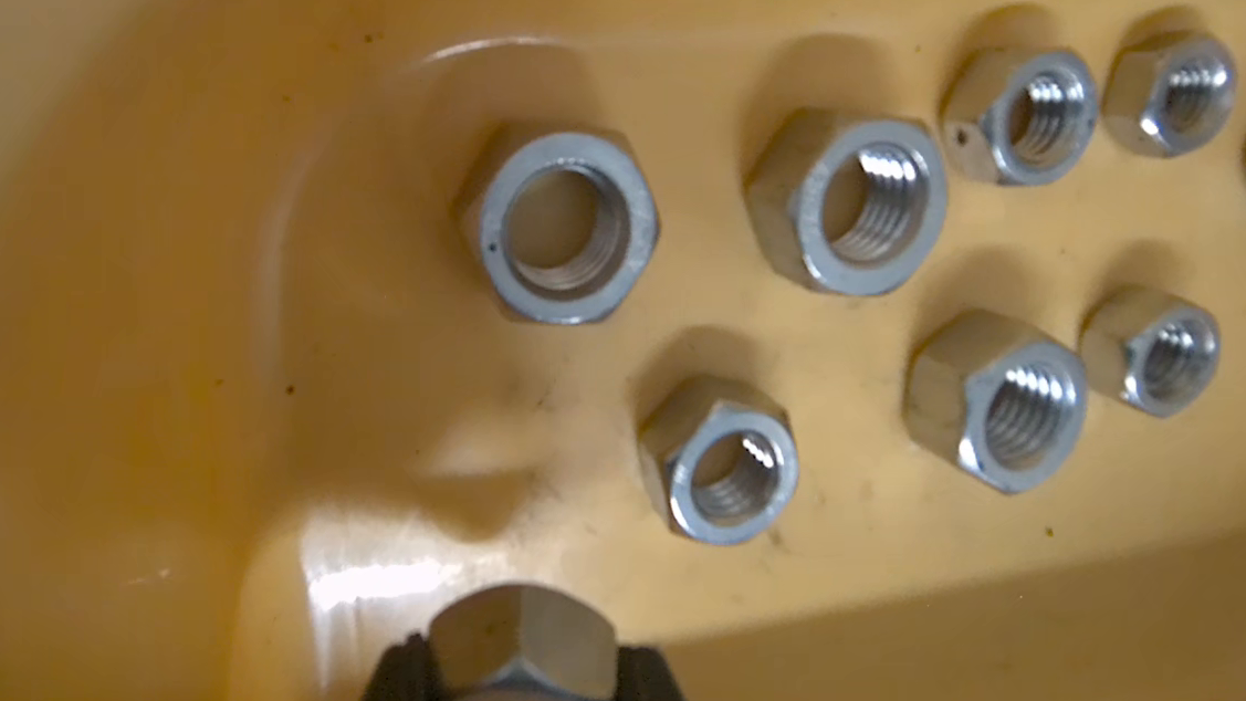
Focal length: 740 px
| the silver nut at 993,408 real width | 2.9cm. |
